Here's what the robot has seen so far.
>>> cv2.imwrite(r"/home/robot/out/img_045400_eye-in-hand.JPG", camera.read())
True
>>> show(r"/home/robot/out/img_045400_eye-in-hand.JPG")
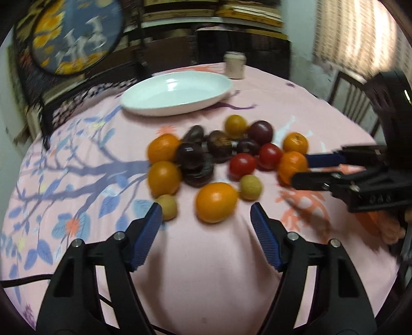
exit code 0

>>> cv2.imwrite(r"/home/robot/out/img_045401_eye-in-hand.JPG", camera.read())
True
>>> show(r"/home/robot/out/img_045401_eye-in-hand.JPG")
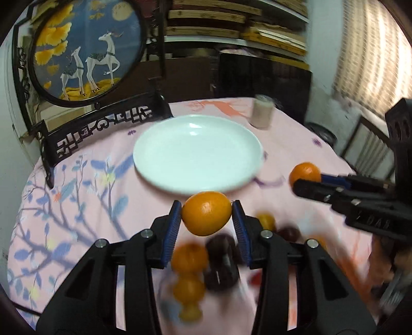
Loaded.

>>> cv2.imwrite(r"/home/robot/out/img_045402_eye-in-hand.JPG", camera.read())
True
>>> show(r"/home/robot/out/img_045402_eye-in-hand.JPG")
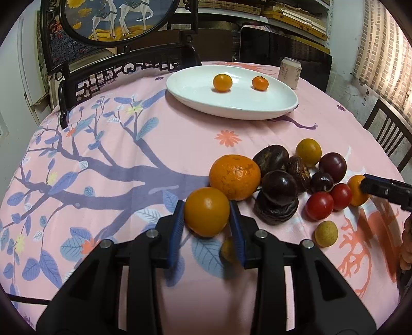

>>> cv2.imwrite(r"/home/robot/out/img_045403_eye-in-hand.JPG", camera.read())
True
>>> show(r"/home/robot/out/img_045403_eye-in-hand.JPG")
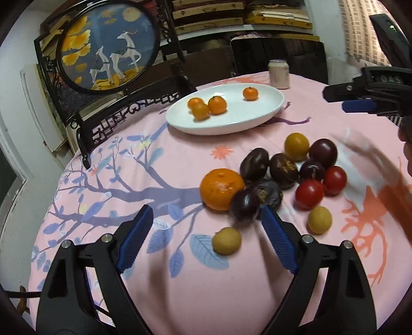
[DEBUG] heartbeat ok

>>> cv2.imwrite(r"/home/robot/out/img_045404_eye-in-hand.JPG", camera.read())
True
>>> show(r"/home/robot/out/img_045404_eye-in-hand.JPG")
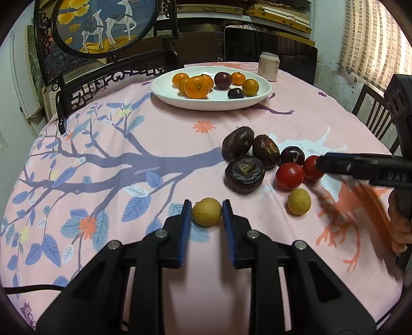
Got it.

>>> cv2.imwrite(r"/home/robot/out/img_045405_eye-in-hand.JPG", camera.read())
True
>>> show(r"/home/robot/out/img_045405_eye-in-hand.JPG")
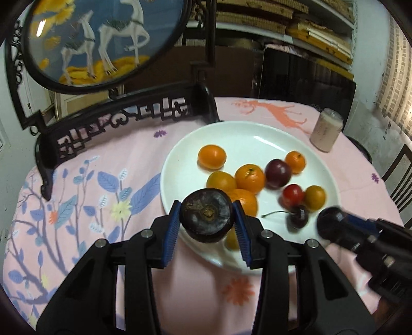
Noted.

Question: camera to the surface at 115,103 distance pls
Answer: 23.3 cm

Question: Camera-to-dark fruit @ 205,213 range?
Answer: 10.6 cm

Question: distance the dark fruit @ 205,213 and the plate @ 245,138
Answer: 20.7 cm

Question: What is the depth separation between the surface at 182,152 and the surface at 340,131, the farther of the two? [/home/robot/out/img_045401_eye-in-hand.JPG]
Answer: 76.7 cm

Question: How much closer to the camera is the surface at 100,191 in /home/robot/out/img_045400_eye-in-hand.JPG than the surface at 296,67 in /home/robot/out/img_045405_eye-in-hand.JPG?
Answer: 59.7 cm

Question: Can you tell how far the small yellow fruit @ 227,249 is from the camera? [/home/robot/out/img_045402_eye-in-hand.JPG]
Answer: 10.1 cm

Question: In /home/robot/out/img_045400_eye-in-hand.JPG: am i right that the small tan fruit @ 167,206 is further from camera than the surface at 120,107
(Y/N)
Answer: N

